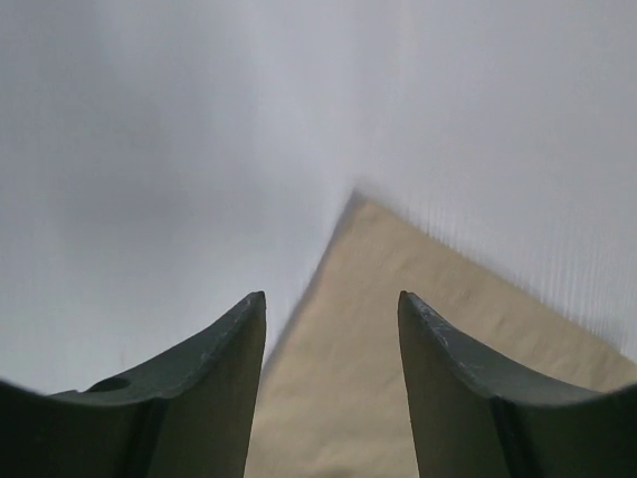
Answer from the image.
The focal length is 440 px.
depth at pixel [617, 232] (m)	0.22
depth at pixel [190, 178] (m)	0.18
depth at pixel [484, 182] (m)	0.20
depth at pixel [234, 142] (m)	0.18
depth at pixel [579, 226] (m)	0.21
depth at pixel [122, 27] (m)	0.17
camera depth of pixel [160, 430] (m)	0.06
